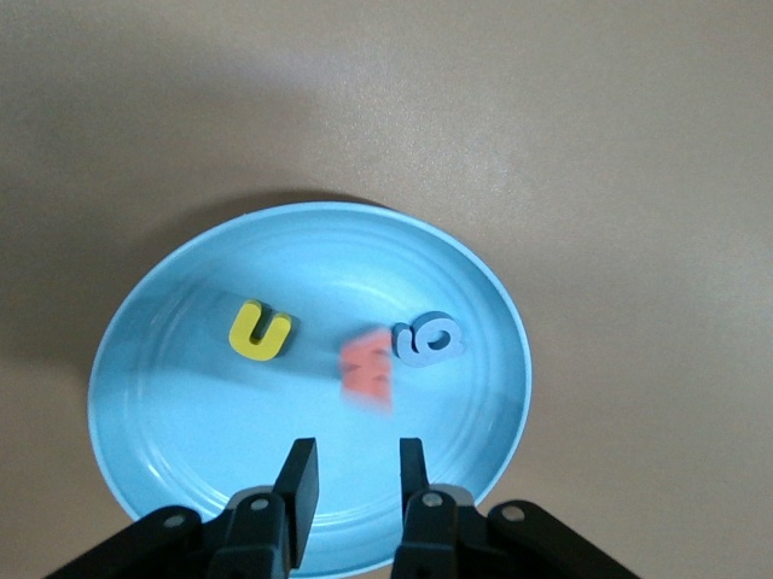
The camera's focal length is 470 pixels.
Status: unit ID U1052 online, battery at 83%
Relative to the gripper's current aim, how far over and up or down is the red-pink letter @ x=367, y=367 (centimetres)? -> About 0.1 cm right and 1.5 cm up.
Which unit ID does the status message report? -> The status message reports unit ID U1052.
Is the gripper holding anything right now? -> No, the gripper's jaws are open with nothing between them.
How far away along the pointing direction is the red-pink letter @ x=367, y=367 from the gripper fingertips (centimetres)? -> The red-pink letter @ x=367, y=367 is 6.7 cm ahead.
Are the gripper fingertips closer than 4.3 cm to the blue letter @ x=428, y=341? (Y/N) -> N
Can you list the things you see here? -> Blue plate, yellow, red and blue pieces, black gripper
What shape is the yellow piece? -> The yellow piece is shaped like the letter U.
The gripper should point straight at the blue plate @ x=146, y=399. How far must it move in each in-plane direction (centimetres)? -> 9.6 cm left and 0.7 cm up should do it.
